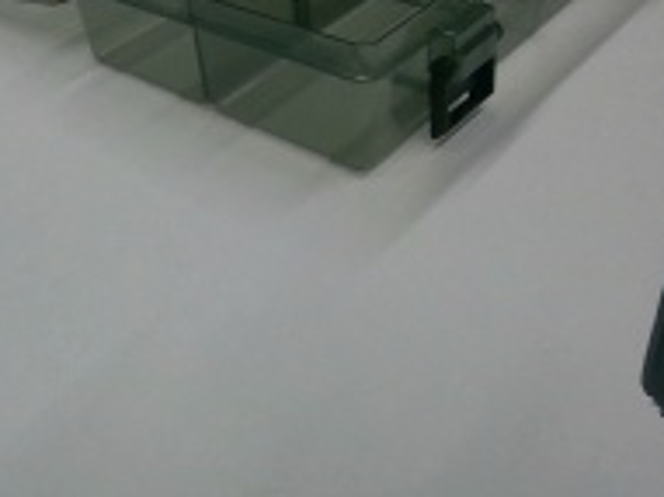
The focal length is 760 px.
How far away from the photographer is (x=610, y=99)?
0.243 meters

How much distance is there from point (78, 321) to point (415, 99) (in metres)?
0.113

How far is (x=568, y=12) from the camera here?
11.26 inches

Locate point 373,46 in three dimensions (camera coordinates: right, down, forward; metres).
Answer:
(0.010, -0.050, 0.194)

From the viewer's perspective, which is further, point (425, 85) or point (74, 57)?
point (74, 57)

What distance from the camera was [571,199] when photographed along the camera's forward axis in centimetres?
20.9

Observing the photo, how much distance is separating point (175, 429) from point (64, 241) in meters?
0.074

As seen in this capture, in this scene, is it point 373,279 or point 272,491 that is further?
point 373,279

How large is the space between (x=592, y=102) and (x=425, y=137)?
0.053m

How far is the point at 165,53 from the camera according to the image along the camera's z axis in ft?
0.813

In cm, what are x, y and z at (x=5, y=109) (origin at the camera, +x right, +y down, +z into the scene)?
(-11.6, -5.0, 25.6)

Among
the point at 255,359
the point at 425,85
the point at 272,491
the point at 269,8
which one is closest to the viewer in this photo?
the point at 272,491

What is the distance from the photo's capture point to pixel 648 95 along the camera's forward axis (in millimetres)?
244

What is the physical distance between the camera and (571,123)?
0.235 meters

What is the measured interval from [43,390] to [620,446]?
0.122 meters

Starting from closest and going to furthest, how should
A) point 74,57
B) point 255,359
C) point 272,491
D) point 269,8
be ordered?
1. point 272,491
2. point 255,359
3. point 269,8
4. point 74,57

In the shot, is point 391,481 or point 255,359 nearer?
point 391,481

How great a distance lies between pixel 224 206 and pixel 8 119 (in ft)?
0.315

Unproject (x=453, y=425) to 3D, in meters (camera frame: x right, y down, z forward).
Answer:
(0.024, 0.036, 0.157)

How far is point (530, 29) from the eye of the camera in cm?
26.9

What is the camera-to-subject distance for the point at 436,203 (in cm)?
21.0

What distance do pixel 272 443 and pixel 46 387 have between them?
0.180ft

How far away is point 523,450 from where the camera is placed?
153mm
